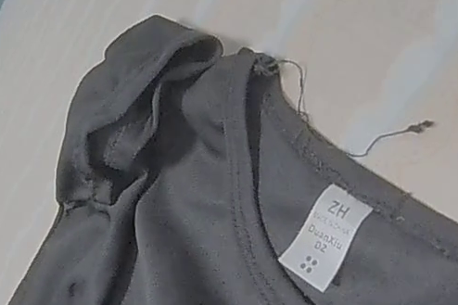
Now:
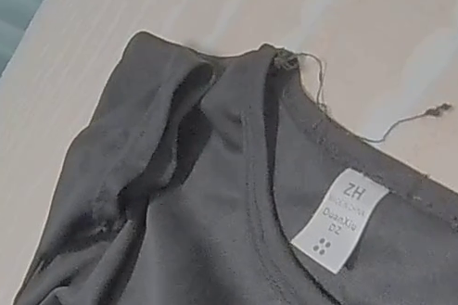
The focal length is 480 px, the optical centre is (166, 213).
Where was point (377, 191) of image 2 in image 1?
[361, 210]
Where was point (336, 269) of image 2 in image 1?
[322, 287]
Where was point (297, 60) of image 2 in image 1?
[276, 66]
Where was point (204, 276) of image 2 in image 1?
[195, 287]
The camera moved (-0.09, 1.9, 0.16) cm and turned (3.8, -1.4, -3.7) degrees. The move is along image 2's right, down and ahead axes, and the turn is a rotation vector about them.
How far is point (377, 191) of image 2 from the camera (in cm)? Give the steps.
In image 1: (361, 210)
Lens distortion: too large to triangulate
Depth ~ 14.3 cm
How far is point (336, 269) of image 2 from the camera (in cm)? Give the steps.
In image 1: (322, 287)
Lens distortion: too large to triangulate
Depth ~ 14.6 cm
